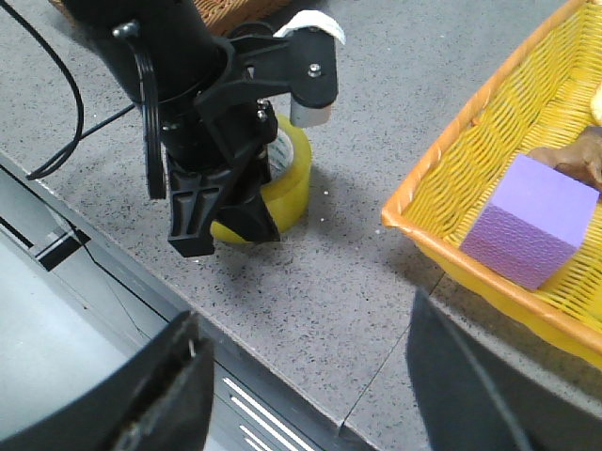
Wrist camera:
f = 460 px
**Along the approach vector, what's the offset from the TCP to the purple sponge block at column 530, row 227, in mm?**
Roughly 182 mm.

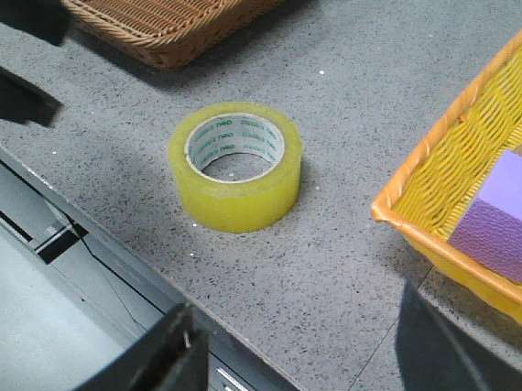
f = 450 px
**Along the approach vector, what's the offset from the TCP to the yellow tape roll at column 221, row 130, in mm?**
Roughly 308 mm.

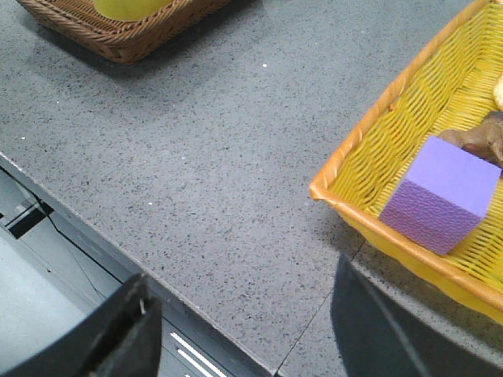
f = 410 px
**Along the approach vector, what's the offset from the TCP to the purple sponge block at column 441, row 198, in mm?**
Roughly 182 mm.

